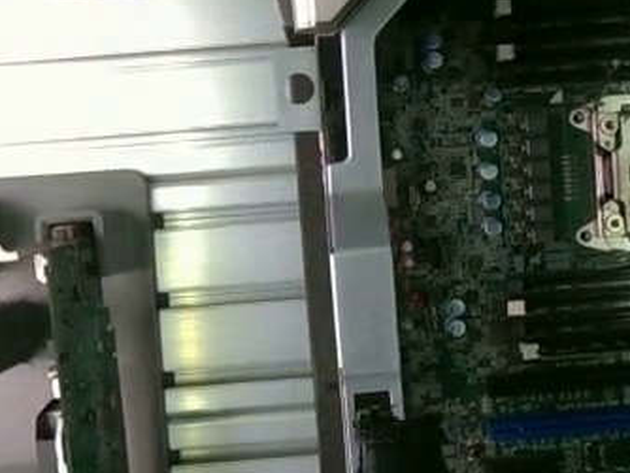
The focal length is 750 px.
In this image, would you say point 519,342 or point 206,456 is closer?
point 519,342

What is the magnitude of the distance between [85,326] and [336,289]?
6.14 inches

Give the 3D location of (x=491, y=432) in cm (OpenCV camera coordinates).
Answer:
(8.4, 9.3, 34.9)

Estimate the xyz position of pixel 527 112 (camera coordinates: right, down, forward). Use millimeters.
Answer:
(100, -59, 344)

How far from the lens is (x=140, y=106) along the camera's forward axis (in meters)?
0.37

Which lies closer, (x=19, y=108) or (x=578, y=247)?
(x=578, y=247)

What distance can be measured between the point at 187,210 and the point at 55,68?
0.10m

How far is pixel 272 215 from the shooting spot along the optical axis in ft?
1.21

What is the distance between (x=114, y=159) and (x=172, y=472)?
15.9cm

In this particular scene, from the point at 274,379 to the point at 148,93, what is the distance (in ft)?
0.51

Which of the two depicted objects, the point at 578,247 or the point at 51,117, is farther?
the point at 51,117

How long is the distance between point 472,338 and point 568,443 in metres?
0.07

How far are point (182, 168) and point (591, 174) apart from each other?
19.8cm

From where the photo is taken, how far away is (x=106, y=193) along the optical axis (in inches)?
14.50

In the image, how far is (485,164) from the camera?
13.40 inches

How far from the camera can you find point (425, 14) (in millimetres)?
343

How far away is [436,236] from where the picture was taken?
0.35m

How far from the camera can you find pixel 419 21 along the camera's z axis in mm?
344

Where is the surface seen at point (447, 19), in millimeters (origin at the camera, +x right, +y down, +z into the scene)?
(62, -101, 343)

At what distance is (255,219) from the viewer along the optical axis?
0.37 meters

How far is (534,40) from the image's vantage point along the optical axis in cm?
33.6
